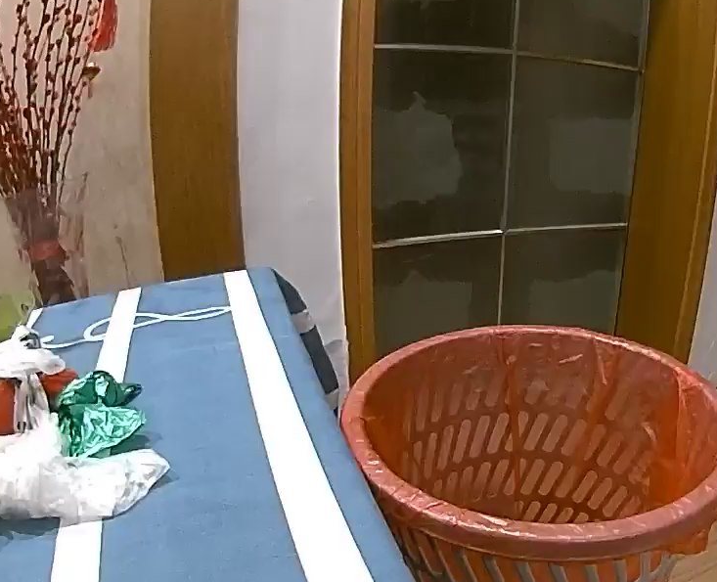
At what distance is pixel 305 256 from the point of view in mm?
1230

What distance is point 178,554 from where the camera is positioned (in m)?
0.271

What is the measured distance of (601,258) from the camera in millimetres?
1794

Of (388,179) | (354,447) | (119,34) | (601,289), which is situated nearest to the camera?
(354,447)

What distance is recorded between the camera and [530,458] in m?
0.547

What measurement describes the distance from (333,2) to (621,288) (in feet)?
4.276

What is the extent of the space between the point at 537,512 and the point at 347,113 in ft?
2.791

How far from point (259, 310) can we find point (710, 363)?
5.433 ft

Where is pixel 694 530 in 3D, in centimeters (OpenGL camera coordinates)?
(18.7, -13.2, -28.2)

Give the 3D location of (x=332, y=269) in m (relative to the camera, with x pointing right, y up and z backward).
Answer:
(-0.055, 0.045, -1.253)

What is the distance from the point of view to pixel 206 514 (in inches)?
11.76

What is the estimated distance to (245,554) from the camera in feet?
0.880

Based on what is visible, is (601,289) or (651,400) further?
(601,289)

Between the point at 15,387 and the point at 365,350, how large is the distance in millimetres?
983

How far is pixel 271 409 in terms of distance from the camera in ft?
1.327

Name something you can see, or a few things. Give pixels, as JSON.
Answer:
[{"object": "orange wastebasket", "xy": [548, 509]}]

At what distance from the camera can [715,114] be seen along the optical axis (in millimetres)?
1386

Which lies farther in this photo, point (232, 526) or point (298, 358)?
point (298, 358)
